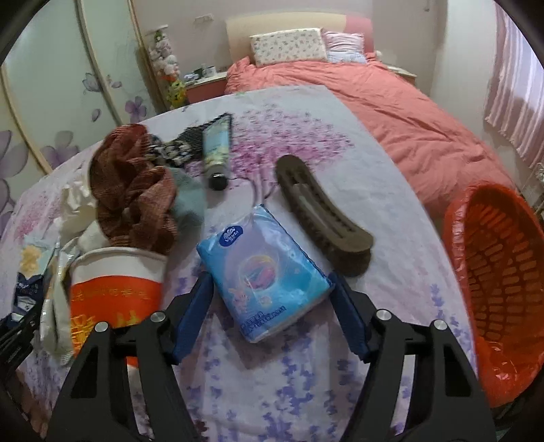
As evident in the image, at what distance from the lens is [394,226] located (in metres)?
0.140

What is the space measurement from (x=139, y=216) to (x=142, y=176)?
24 mm

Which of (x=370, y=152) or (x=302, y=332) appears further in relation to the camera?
(x=370, y=152)

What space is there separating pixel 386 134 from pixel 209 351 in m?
0.849

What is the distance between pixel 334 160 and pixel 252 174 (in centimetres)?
8.0

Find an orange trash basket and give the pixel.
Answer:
(496, 289)

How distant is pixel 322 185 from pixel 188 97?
1988mm

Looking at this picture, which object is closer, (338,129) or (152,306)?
(152,306)

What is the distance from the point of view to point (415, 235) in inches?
5.22

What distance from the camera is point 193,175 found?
19.9 cm

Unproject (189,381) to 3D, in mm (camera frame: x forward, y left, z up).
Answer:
(89, 49, -94)

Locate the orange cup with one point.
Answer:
(112, 292)

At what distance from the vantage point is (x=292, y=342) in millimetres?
102

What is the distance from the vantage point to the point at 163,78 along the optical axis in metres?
1.489

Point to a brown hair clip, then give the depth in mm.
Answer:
[323, 218], 135 mm

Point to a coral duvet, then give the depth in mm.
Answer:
(391,112), 795 mm

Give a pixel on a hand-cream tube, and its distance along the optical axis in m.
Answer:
[216,146], 0.192 m

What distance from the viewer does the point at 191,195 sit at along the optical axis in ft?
0.490

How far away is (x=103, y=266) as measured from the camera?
95 mm

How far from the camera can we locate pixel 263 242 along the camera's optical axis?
115 mm

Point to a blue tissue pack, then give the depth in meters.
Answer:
[261, 272], 0.106 meters

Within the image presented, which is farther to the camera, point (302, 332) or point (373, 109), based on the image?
point (373, 109)

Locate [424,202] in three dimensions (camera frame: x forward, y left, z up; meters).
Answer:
(0.477, -0.428, 0.054)
